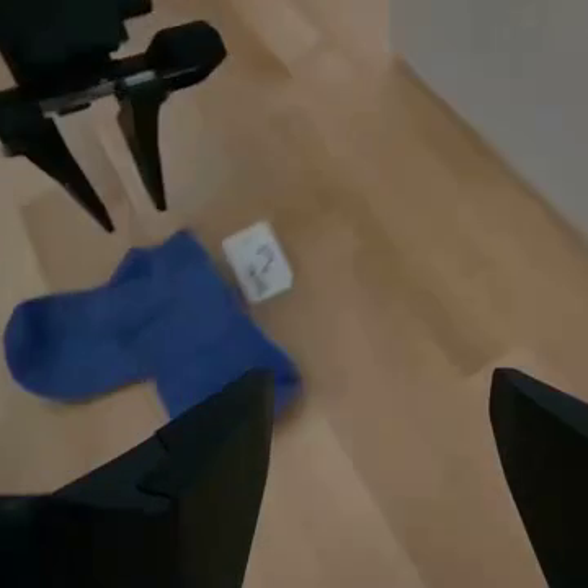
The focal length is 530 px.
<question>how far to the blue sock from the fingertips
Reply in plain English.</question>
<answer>roughly 26.9cm</answer>
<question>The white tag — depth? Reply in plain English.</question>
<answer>The camera is 38.9cm from the white tag.</answer>
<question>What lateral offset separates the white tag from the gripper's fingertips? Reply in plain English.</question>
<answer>6.4cm to the left to line up with the white tag.</answer>
